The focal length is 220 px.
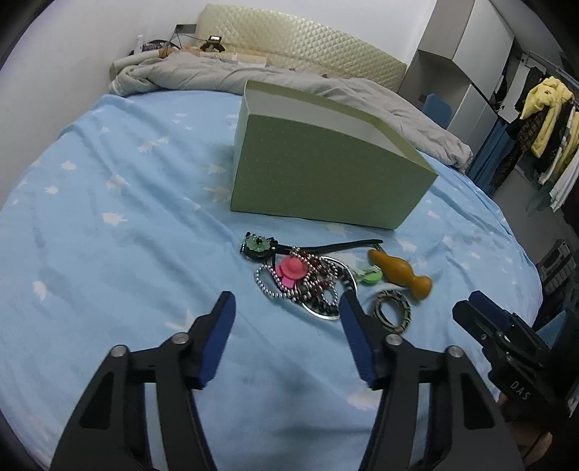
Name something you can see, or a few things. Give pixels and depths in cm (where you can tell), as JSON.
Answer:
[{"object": "pink flower clip", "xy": [291, 268], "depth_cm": 19.2}, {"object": "patterned bangle", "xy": [394, 312]}, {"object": "thin metal hoop", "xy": [325, 313]}]

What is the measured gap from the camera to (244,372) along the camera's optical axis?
5.05 inches

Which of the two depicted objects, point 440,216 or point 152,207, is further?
point 440,216

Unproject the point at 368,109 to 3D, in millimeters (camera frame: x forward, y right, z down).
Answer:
(652, 287, -454)

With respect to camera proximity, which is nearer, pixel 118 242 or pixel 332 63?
pixel 118 242

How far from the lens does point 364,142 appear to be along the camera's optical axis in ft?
0.62

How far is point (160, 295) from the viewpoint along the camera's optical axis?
14.6cm

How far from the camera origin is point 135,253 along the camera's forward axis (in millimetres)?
161

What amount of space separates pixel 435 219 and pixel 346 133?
0.796 feet

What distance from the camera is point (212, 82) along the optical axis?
50.1 cm

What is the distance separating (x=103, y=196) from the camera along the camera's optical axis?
188mm

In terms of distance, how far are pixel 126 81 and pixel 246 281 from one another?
67.1cm

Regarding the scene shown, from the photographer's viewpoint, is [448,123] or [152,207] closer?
[152,207]

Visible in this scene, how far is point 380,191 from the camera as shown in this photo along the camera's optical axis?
0.24m

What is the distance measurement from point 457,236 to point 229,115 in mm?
539

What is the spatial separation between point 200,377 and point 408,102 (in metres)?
1.48

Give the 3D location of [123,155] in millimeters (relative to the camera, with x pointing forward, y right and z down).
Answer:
(243, -237, -121)

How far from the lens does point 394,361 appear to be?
0.06 m
